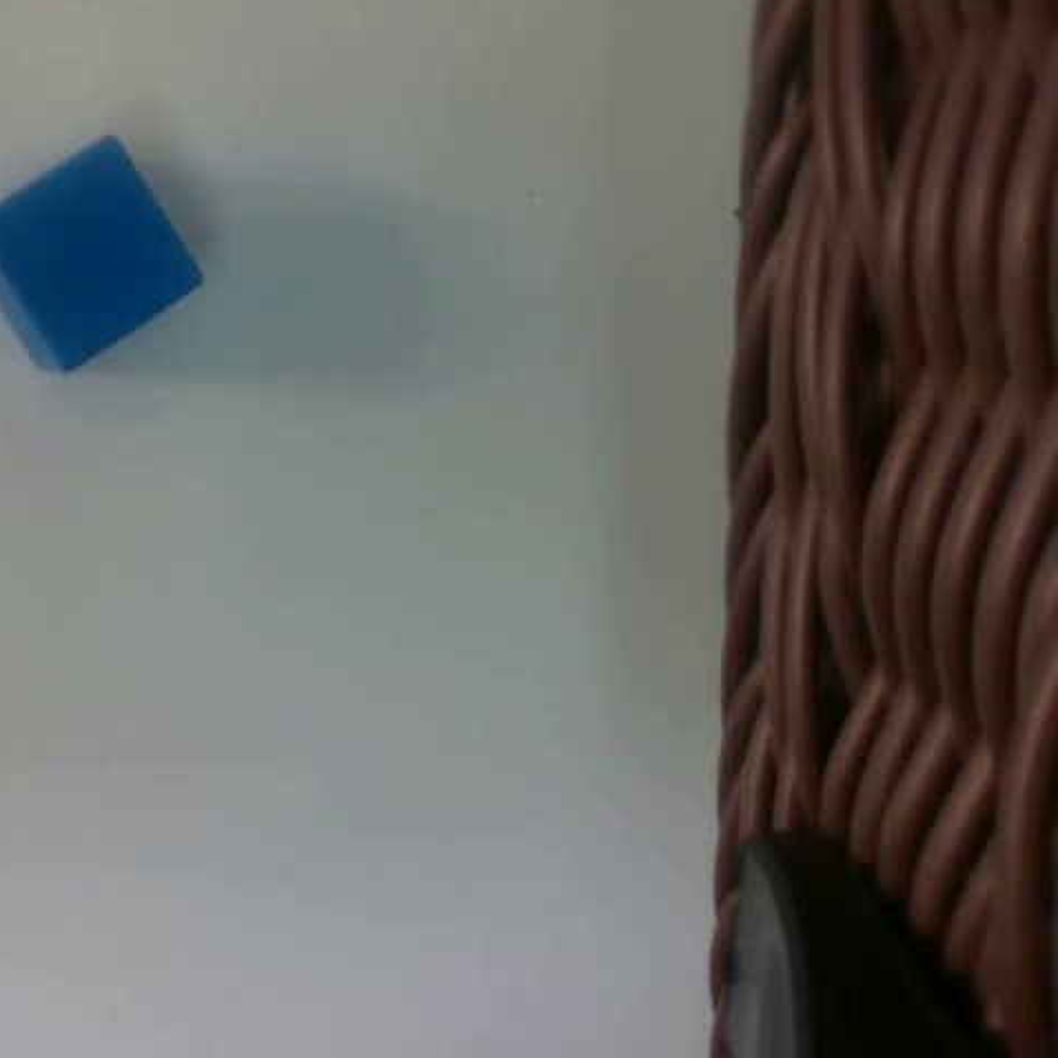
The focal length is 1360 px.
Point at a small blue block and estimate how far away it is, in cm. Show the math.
Position in the image: (78, 258)
Opposite edges: (1, 307), (161, 207)
Size in the image = √((161 − 1)² + (307 − 207)²) = 189 px
Actual size ≈ 3.4 cm
Depth = focal length × actual size / size in the image = 1360 × 3.4 / 189 = 24.5 cm
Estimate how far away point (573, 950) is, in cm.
32.1
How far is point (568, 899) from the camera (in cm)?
31.9
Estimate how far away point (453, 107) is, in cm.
29.0
